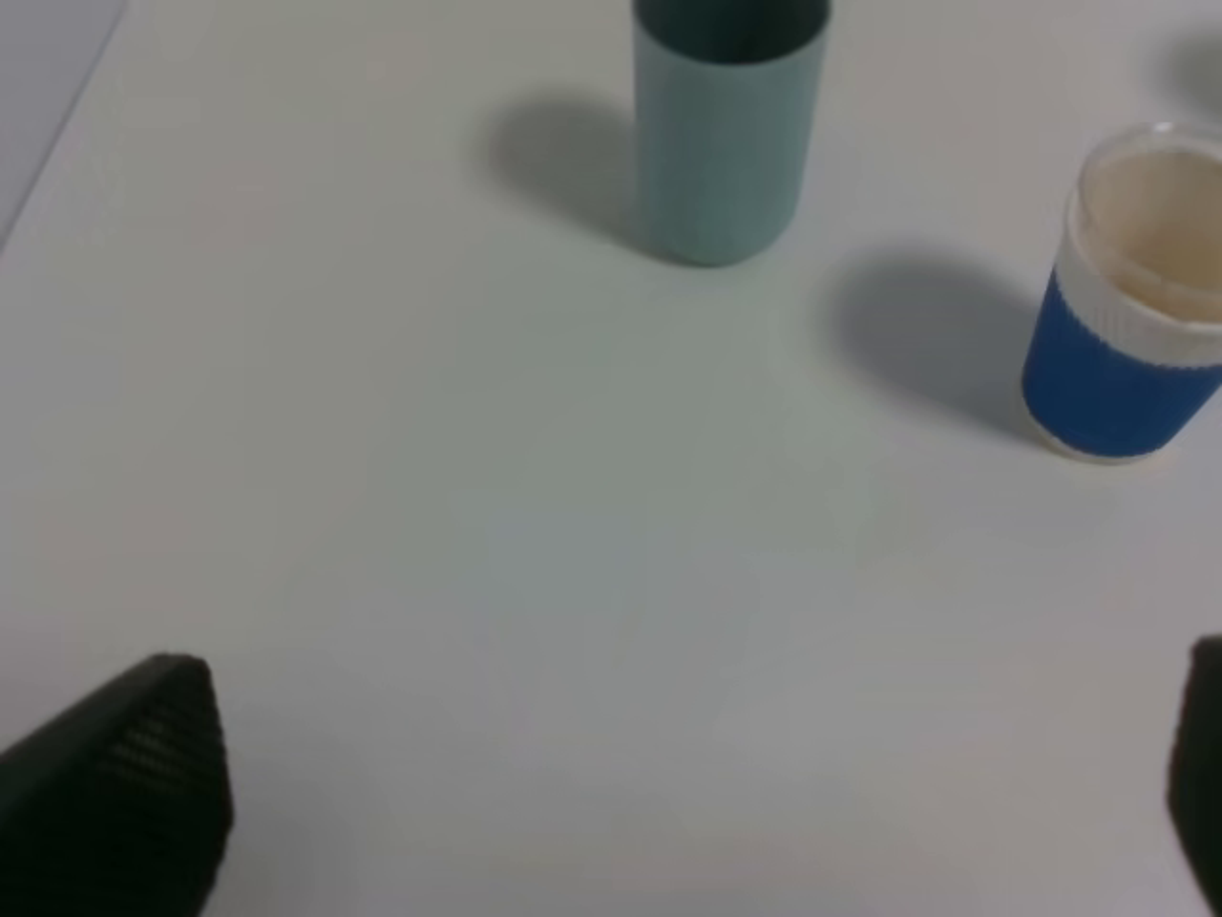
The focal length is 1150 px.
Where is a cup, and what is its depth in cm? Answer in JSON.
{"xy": [728, 67], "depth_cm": 35.7}
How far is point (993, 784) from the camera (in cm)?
33.4
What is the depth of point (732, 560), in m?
0.38
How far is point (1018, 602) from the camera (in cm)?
36.5
